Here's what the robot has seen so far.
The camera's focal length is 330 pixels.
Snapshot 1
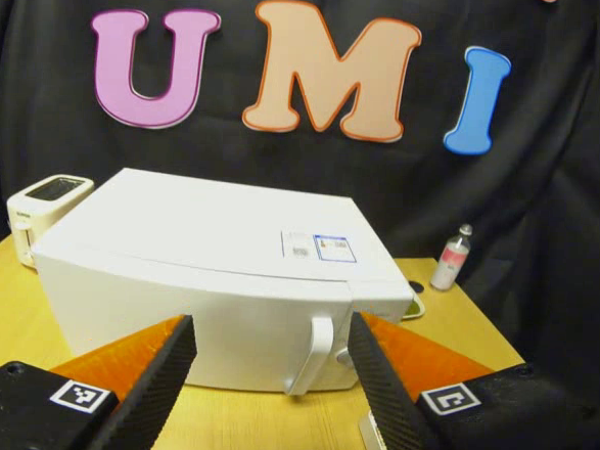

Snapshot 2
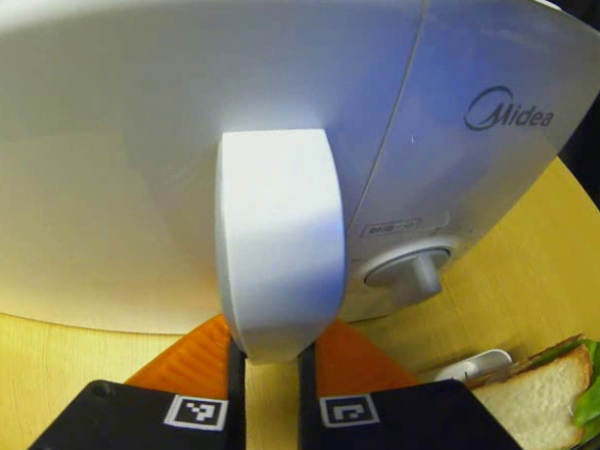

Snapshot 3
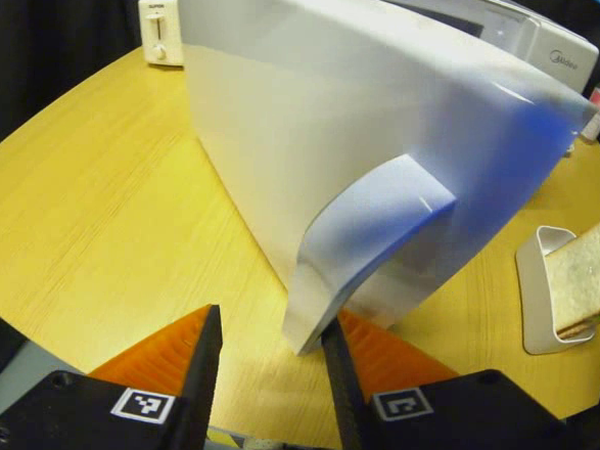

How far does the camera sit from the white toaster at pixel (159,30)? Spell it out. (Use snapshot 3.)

Forty-four centimetres

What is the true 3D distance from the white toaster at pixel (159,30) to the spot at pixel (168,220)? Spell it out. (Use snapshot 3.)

Forty-two centimetres

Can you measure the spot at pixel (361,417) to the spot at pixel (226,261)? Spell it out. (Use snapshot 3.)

Twenty-three centimetres

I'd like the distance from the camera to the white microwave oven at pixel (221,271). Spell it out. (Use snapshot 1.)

Thirty centimetres

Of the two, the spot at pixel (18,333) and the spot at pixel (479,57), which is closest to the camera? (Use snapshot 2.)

The spot at pixel (479,57)

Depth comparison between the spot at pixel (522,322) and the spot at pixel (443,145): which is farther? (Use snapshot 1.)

The spot at pixel (522,322)

